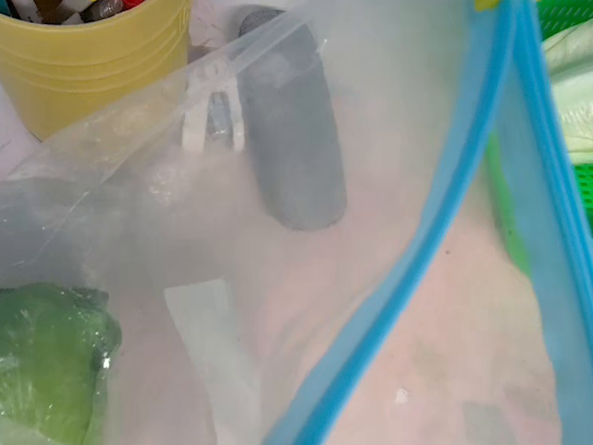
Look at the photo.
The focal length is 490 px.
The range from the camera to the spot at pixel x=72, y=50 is 0.204 m.
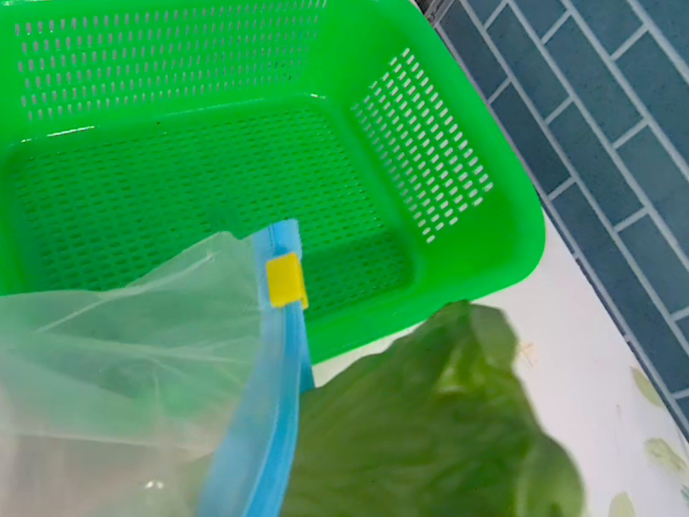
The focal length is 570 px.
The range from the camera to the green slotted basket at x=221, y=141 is 0.461 m.
